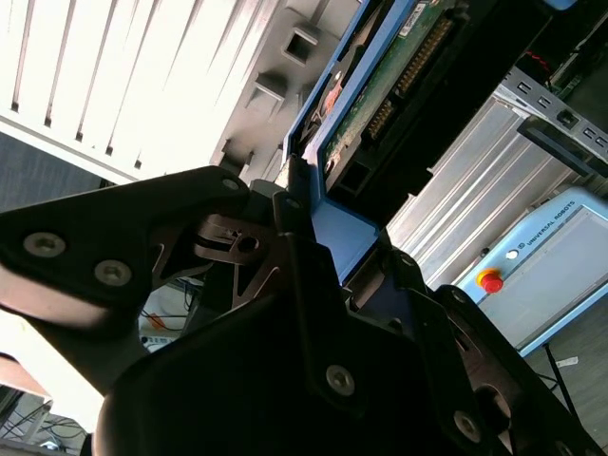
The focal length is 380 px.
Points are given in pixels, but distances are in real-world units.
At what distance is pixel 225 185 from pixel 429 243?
523 mm

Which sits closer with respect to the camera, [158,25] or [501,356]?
[501,356]

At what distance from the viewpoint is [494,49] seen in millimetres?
105

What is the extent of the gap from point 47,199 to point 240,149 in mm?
1330

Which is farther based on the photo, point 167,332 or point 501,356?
point 167,332

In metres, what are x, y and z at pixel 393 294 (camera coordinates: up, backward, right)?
(-0.020, -0.111, 0.027)

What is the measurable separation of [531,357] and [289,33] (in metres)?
2.174

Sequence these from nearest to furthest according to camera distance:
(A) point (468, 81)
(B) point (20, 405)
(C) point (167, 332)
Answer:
(A) point (468, 81) < (C) point (167, 332) < (B) point (20, 405)

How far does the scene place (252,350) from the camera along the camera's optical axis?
2.75 inches

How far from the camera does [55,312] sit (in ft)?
0.214

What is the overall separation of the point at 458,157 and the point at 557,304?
319mm

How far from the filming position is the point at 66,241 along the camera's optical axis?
0.230ft

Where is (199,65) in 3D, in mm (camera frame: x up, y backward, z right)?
(191, -445, -123)

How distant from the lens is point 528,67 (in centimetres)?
29.5

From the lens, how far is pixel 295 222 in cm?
10.8

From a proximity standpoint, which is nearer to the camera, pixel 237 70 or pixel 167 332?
pixel 237 70

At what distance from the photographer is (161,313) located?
1591 millimetres

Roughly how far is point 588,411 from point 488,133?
8.313 feet

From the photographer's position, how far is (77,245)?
7.1 centimetres

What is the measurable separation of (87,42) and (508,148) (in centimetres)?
53.9

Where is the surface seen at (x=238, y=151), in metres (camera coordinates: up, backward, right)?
(0.097, -0.493, -0.084)

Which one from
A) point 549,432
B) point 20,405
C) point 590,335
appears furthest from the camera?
point 20,405

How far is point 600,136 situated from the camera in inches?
12.26
